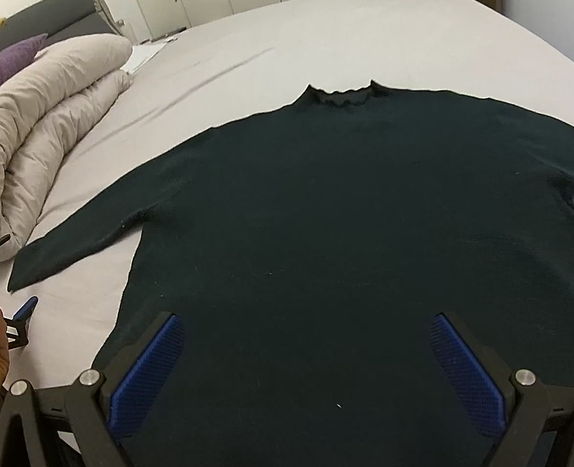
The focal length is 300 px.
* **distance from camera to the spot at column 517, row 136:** 24.1 cm
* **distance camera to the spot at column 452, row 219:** 21.5 cm
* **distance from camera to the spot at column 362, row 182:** 26.7 cm
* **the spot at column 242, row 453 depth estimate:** 15.4 cm
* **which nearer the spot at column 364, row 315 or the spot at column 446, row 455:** the spot at column 446, row 455
